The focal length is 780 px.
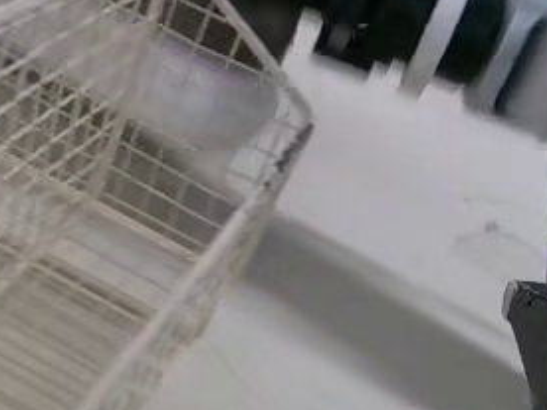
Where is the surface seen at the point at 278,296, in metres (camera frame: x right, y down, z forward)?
(0.002, 0.042, 0.366)

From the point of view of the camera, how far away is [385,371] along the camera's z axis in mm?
353

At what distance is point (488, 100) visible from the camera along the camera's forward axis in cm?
34.6

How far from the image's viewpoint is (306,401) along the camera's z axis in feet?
1.05

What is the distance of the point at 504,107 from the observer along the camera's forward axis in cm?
34.6

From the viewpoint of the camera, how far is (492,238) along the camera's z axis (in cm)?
49.3

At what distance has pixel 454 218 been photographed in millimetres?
493

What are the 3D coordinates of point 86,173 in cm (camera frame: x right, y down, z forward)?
(-8.5, -1.5, 35.0)

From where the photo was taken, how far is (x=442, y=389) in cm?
35.8

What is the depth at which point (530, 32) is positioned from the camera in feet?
1.08

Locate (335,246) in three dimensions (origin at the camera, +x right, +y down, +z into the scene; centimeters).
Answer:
(3.1, 2.1, 41.8)

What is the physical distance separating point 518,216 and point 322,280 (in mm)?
193

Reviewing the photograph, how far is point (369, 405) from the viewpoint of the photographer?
333mm
